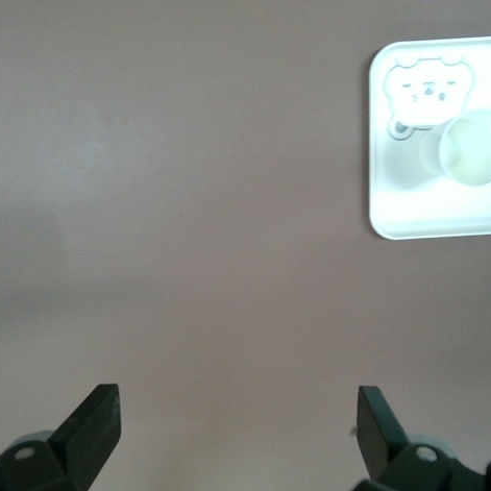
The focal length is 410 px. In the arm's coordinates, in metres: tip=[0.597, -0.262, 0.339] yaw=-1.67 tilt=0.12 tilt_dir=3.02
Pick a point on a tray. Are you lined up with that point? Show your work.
Tray: at (386, 207)
Going straight down, the gripper lands at: (256, 248)
Gap right in the picture ≈ 0.159 m
Gap up in the picture ≈ 0.047 m
Picture right, in the arm's axes = (cos(yaw), sin(yaw)) = (cos(-1.67), sin(-1.67)) = (-0.099, -0.995)
Picture up, in the arm's axes = (-sin(yaw), cos(yaw)) = (0.995, -0.099)
Move = gap right × picture right + gap up × picture up = 0.159 × (-0.099, -0.995) + 0.047 × (0.995, -0.099) = (0.031, -0.163) m
New position = tip + move = (0.597, -0.262) + (0.031, -0.163) = (0.628, -0.425) m
Distance to move = √(0.031² + (-0.163)²) = 0.166 m
Lined up (within 0.02 m)? 0.166 ≥ 0.02, so no
